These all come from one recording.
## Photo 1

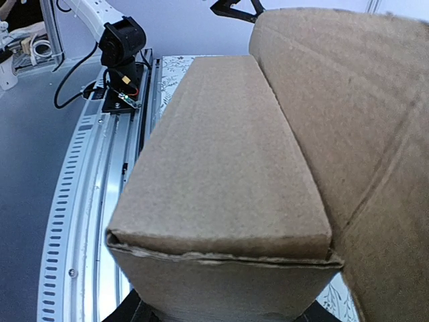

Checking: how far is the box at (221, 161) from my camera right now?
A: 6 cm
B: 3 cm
A

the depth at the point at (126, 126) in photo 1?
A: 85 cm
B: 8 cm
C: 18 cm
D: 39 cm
D

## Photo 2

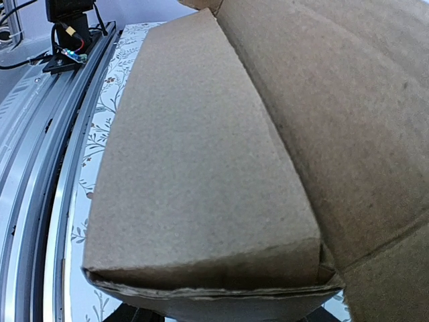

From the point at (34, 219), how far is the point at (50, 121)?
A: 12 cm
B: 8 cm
A

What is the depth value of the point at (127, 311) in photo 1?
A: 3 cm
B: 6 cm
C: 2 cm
B

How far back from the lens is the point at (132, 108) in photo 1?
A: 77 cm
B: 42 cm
B

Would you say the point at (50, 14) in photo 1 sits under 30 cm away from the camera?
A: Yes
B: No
B

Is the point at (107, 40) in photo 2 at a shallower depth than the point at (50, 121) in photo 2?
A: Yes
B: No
B

